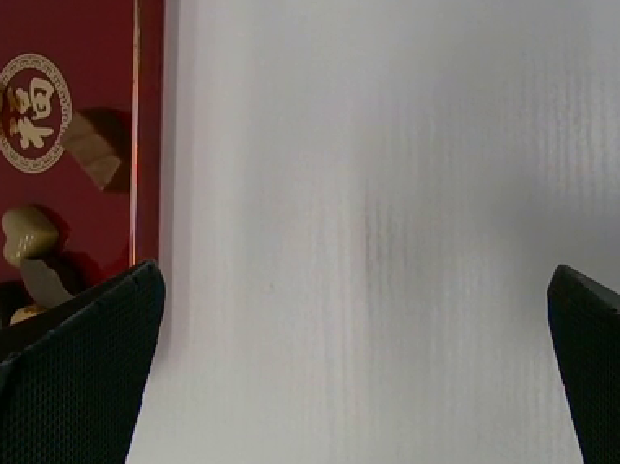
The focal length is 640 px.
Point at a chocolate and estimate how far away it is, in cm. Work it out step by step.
Pixel: (96, 142)
Edge pixels: (96, 109), (96, 186)
Span in the image = 186 - 109 = 77 px
Physical span ≈ 3.3 cm
Distance from the camera = focal length × physical span / span in the image = 640 × 3.3 / 77 = 27.4 cm
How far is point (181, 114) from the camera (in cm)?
25.9
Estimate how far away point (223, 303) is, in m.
0.258
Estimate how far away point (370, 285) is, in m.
0.229
